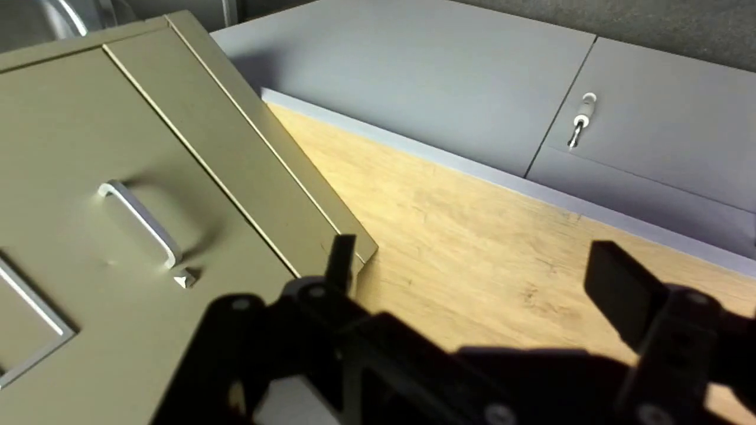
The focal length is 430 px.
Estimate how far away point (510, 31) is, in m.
0.979
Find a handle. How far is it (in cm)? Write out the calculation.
Location: (111, 188)
Edge pixels: (105, 183), (178, 261)
Size in pixels = sqrt((178 - 105)^2 + (261 - 183)^2) = 107 px
Real size ≈ 9.4 cm
Distance from the camera = focal length * real size / size in pixels = 430 * 9.4 / 107 = 37.8 cm
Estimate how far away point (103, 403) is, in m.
0.347
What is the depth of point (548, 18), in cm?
117.2
